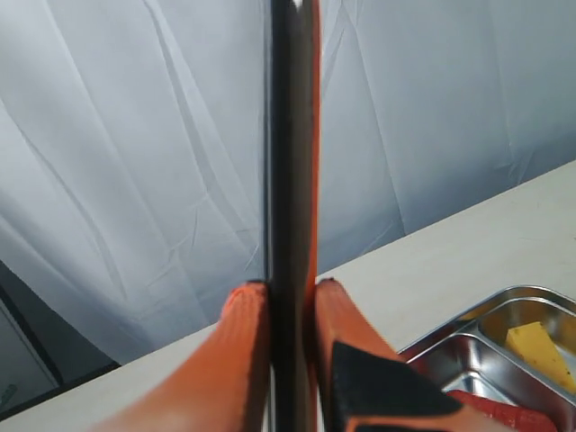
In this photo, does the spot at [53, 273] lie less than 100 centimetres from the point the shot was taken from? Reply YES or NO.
YES.
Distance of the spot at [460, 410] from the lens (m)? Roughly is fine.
About 0.06 metres.
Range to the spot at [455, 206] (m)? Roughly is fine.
The camera is 0.89 metres from the spot at [455, 206].
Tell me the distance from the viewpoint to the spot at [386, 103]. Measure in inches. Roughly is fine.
Somewhere near 30 inches.
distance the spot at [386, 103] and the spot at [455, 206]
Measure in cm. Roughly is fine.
It's about 27 centimetres.
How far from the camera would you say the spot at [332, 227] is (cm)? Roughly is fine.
About 81 centimetres.
